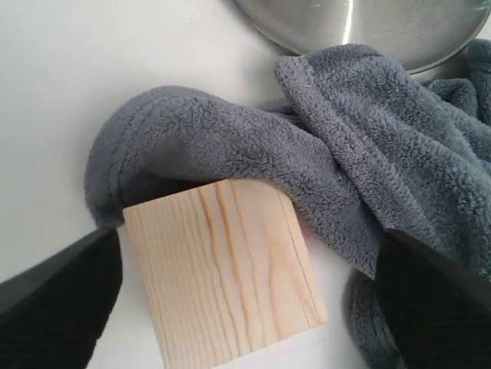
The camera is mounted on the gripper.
How far is the towel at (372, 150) from me, looking through this camera? In inches, please.
Answer:
Its depth is about 8 inches.
Which way, and how far, should the hand shift sideways to be centered on the towel? In inches, please.
Answer:
Around 3 inches right.
